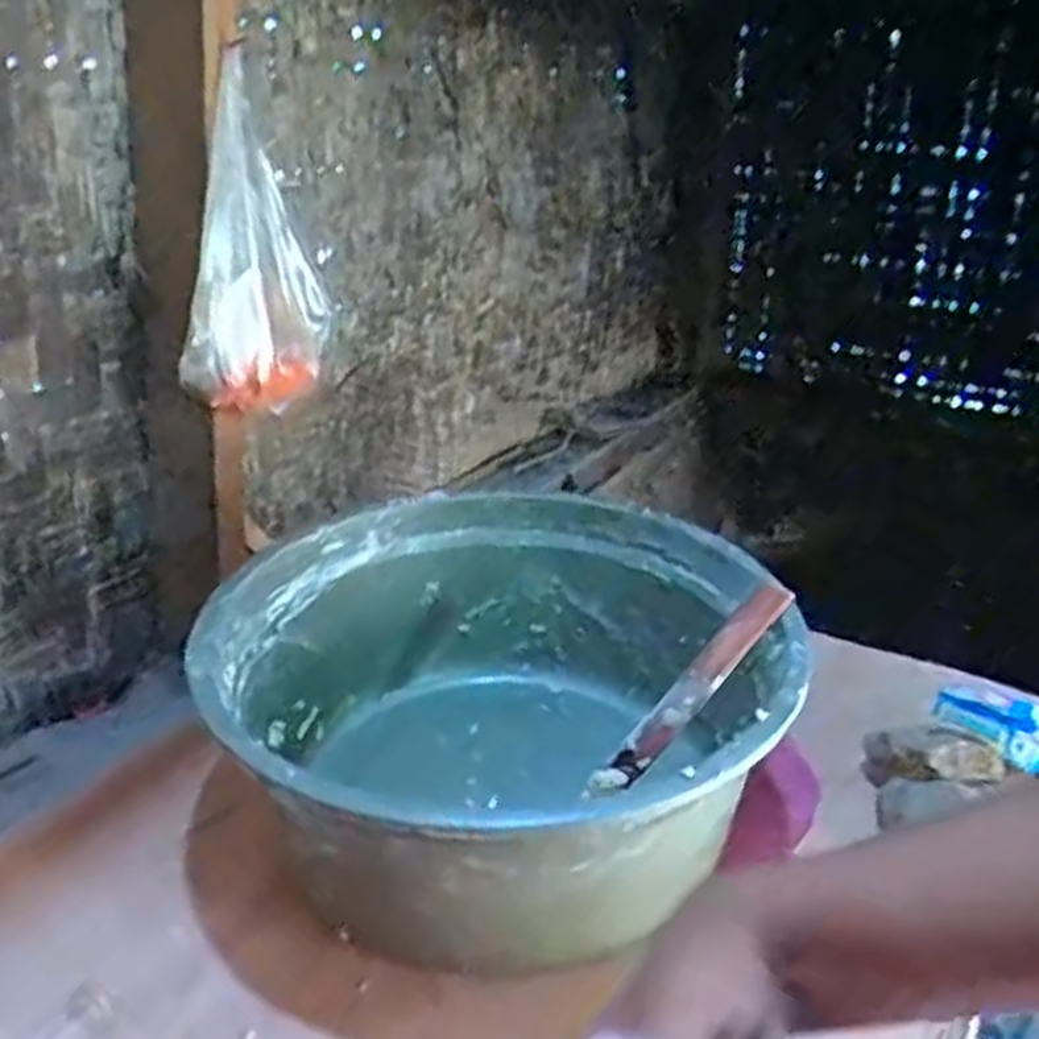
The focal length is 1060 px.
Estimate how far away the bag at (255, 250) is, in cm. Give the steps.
Opposite edges: (241, 47), (193, 396)
Real span ≈ 31.3 cm
Span in the image = sqrt((241 - 193)^2 + (396 - 47)^2) = 352 px
Distance from the camera = focal length * real span / span in the image = 1060 * 31.3 / 352 = 94.3 cm
